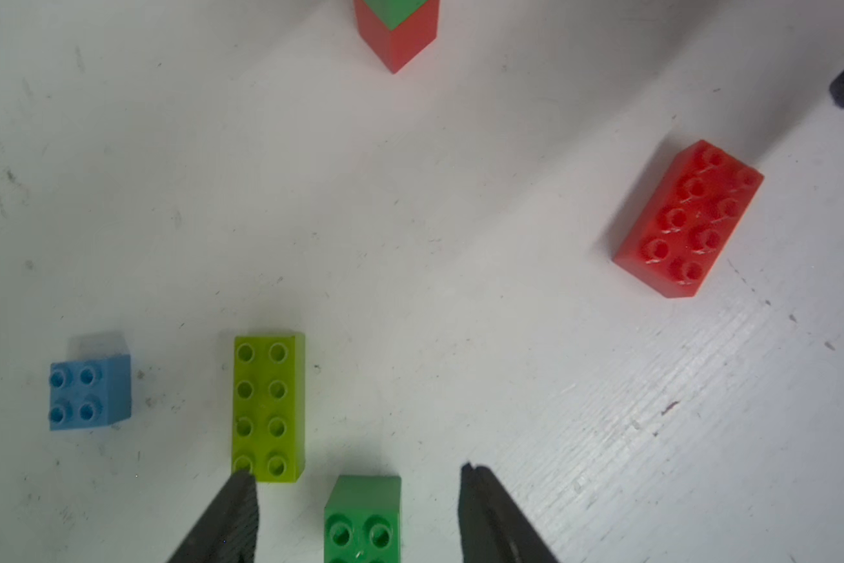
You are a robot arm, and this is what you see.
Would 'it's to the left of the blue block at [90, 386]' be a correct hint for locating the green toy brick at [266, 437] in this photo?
no
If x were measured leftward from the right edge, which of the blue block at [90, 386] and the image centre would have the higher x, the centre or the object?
the object
